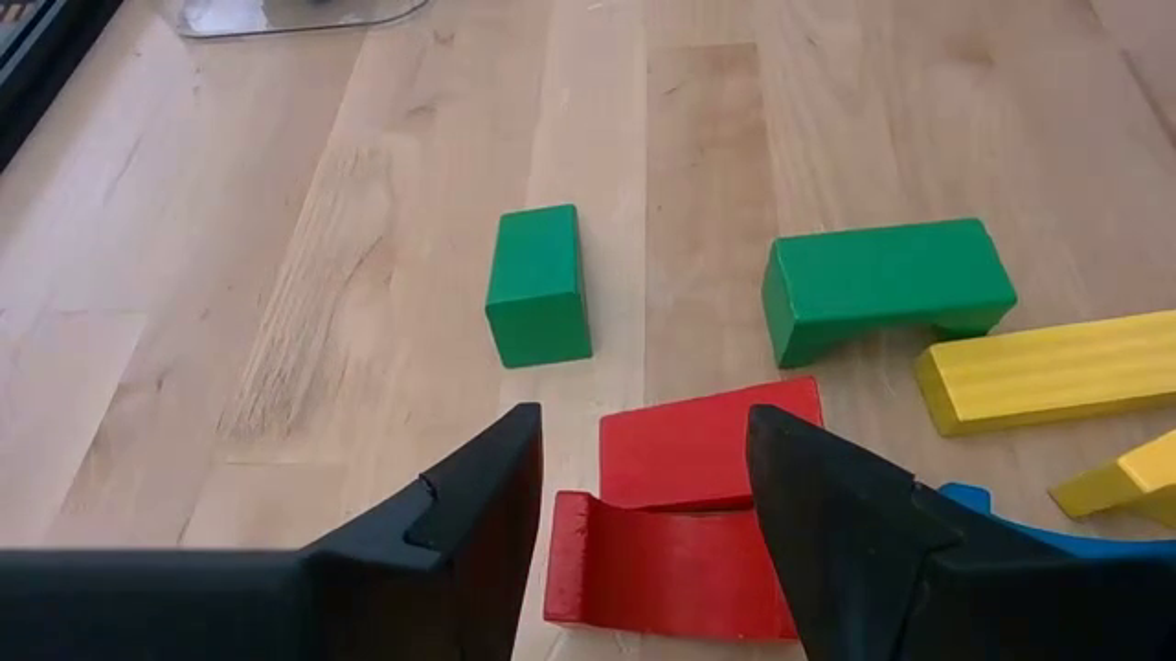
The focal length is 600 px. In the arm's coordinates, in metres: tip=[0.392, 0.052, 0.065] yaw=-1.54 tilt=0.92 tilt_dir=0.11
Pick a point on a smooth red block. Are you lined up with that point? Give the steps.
Smooth red block: pixel (671, 443)
Spot straight below the gripper: (654, 523)
Gap right in the image ≈ 0.006 m
Gap up in the image ≈ 0.022 m
Image right, in the arm's axes = (cos(yaw), sin(yaw)) = (cos(-1.54), sin(-1.54)) = (0.031, -1.000)
Image up, in the arm's axes = (-sin(yaw), cos(yaw)) = (1.000, 0.031)
Move = gap right × image right + gap up × image up = 0.006 × (0.031, -1.000) + 0.022 × (1.000, 0.031) = (0.022, -0.005) m
Goal = tip + move = (0.392, 0.052) + (0.022, -0.005) = (0.414, 0.047) m
Distance to move = √(0.022² + (-0.005)²) = 0.023 m
Lined up (within 0.02 m)? 0.023 ≥ 0.02, so no
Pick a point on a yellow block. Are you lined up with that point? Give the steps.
Yellow block: pixel (1079, 369)
Spot straight below the gripper: (654, 523)
Gap right in the image ≈ 0.118 m
Gap up in the image ≈ 0.037 m
Image right, in the arm's axes = (cos(yaw), sin(yaw)) = (cos(-1.54), sin(-1.54)) = (0.031, -1.000)
Image up, in the arm's axes = (-sin(yaw), cos(yaw)) = (1.000, 0.031)
Move = gap right × image right + gap up × image up = 0.118 × (0.031, -1.000) + 0.037 × (1.000, 0.031) = (0.041, -0.117) m
Goal = tip + move = (0.392, 0.052) + (0.041, -0.117) = (0.433, -0.065) m
Distance to move = √(0.041² + (-0.117)²) = 0.124 m
Lined up (within 0.02 m)? 0.124 ≥ 0.02, so no
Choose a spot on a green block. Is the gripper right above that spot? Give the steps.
Green block: pixel (855, 281)
Spot straight below the gripper: (654, 523)
Gap right in the image ≈ 0.060 m
Gap up in the image ≈ 0.060 m
Image right, in the arm's axes = (cos(yaw), sin(yaw)) = (cos(-1.54), sin(-1.54)) = (0.031, -1.000)
Image up, in the arm's axes = (-sin(yaw), cos(yaw)) = (1.000, 0.031)
Move = gap right × image right + gap up × image up = 0.060 × (0.031, -1.000) + 0.060 × (1.000, 0.031) = (0.062, -0.058) m
Goal = tip + move = (0.392, 0.052) + (0.062, -0.058) = (0.454, -0.006) m
Distance to move = √(0.062² + (-0.058)²) = 0.085 m
Lined up (within 0.02 m)? 0.085 ≥ 0.02, so no
